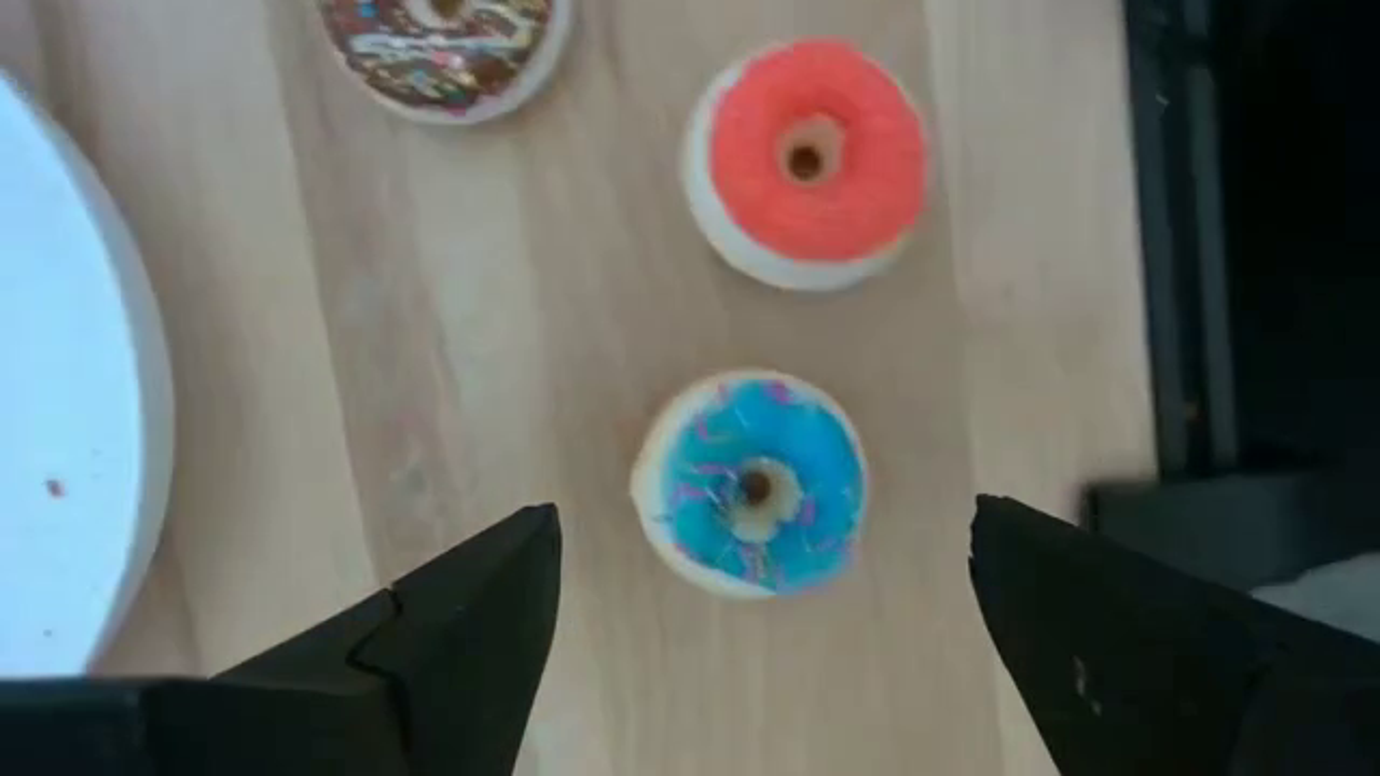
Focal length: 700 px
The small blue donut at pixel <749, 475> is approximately 48 millimeters in width.
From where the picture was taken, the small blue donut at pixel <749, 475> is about 145 millimeters away.
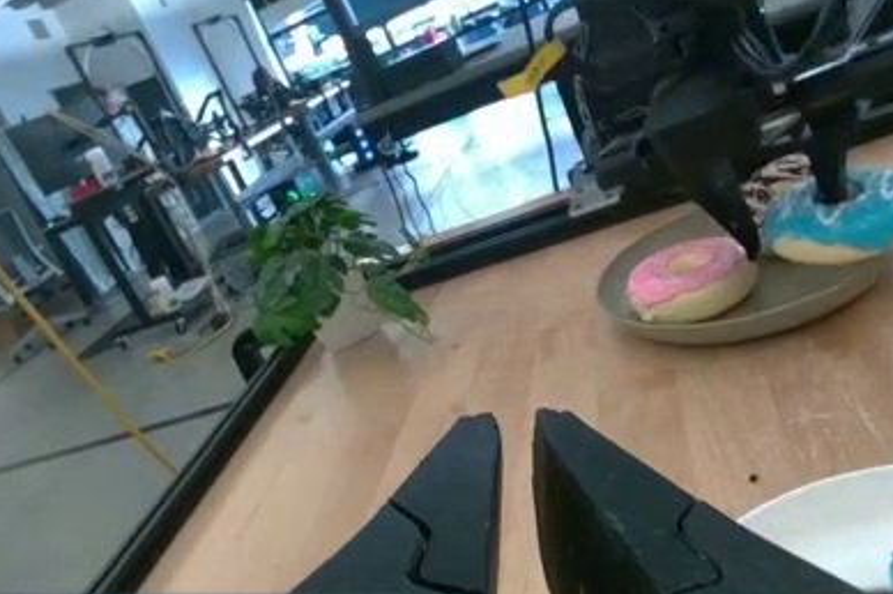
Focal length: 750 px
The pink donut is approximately 75 millimeters in width.
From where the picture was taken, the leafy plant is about 663 millimeters away.
